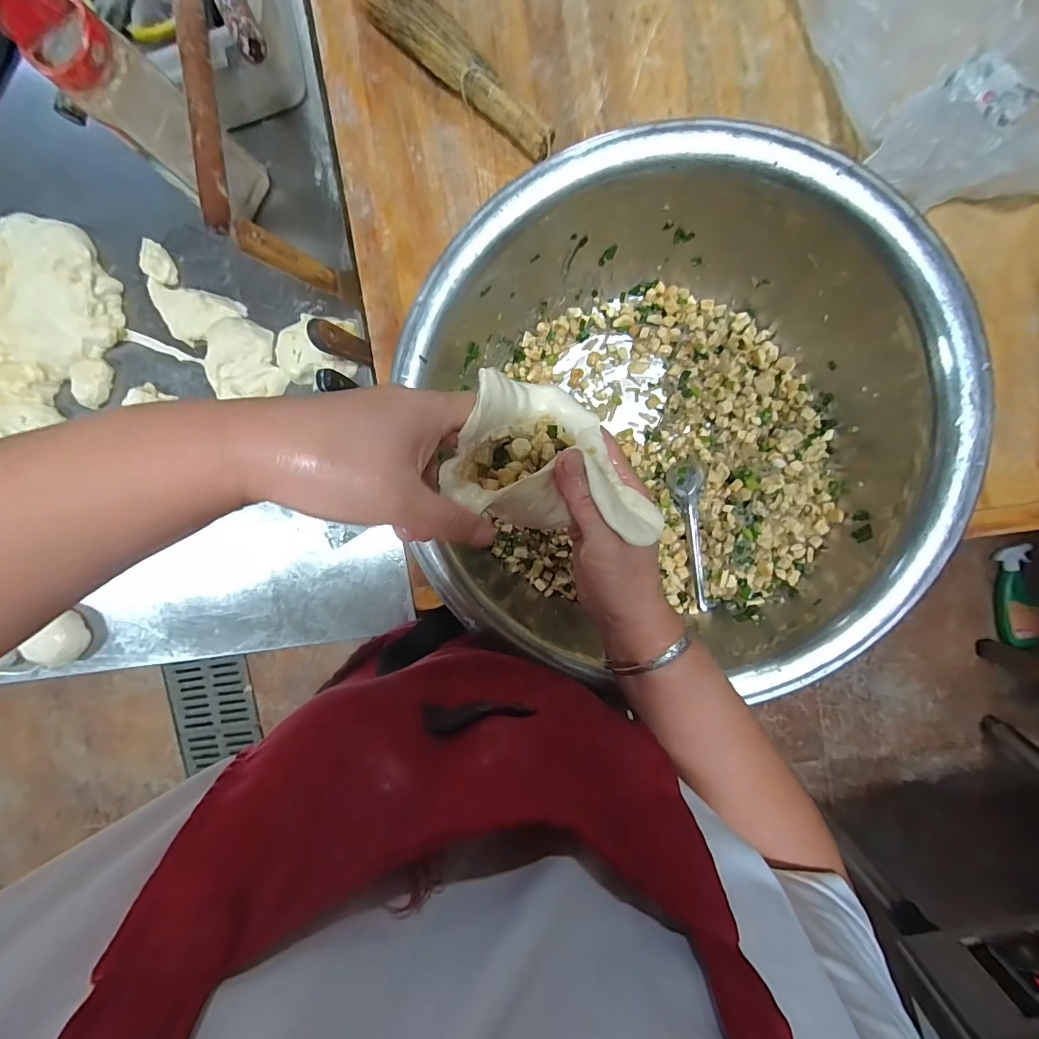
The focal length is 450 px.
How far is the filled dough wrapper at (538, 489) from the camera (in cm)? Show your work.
Endpoints: (442, 464), (662, 532)
Real size ≈ 13.8 cm
Size in pixels = sqrt((662 - 442)^2 + (532 - 464)^2) = 230 px
Distance from the camera = focal length * real size / size in pixels = 450 * 13.8 / 230 = 27.0 cm
